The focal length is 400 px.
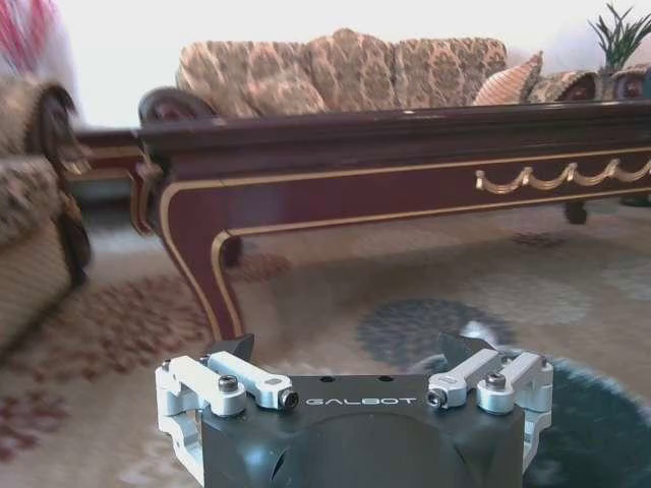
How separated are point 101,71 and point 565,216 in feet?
8.705

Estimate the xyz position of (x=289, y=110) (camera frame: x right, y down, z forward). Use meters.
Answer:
(-0.195, -0.720, 2.064)

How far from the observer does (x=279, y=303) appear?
1162 millimetres

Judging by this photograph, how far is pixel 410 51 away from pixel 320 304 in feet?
6.458

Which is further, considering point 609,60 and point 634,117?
point 609,60

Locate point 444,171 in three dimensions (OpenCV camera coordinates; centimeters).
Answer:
(22.9, -15.4, 78.7)

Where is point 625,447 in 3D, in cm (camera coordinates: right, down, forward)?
(24.1, 16.0, 32.3)

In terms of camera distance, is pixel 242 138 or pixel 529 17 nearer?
pixel 242 138

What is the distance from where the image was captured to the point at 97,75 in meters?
2.374

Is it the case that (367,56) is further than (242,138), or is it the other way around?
(367,56)

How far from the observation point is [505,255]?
56.81 inches

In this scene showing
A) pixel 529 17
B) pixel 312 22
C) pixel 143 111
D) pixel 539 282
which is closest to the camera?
pixel 539 282

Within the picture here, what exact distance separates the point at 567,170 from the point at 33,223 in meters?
1.226

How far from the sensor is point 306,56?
7.700ft

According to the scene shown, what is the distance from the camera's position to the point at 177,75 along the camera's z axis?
2.196 meters

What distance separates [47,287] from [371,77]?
2.042 meters

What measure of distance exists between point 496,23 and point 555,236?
76.84 inches

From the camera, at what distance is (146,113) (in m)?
1.672

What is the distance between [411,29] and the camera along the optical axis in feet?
8.828

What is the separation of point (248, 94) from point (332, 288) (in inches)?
53.04

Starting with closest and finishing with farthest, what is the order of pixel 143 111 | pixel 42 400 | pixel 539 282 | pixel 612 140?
pixel 42 400
pixel 612 140
pixel 539 282
pixel 143 111

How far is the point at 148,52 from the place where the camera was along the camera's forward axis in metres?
2.398

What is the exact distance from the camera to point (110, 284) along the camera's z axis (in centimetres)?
136.0
